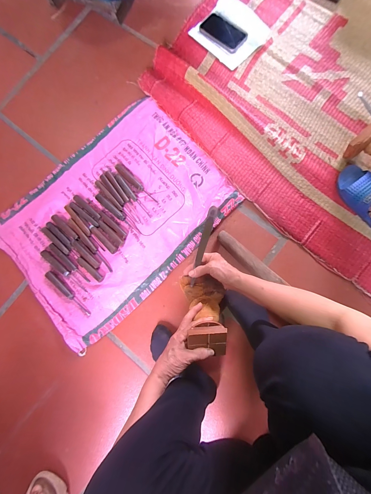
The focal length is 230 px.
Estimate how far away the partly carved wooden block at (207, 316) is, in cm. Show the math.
Edges: (209, 276), (215, 355)
Real size across the view ≈ 18.0 cm
Size in pixels = sqrt((215 - 209)^2 + (355 - 276)^2) = 79 px
Depth = focal length * real size / size in pixels = 230 * 18.0 / 79 = 52.4 cm
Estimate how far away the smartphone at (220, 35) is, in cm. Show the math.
Edges: (204, 20), (241, 45)
Real size across the view ≈ 14.4 cm
Size in pixels = sqrt((241 - 204)^2 + (45 - 20)^2) = 45 px
Depth = focal length * real size / size in pixels = 230 * 14.4 / 45 = 73.6 cm
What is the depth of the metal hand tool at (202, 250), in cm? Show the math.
Edges: (214, 206), (190, 284)
Real size across the view ≈ 19.3 cm
Size in pixels = sqrt((214 - 190)^2 + (284 - 206)^2) = 82 px
Depth = focal length * real size / size in pixels = 230 * 19.3 / 82 = 54.1 cm
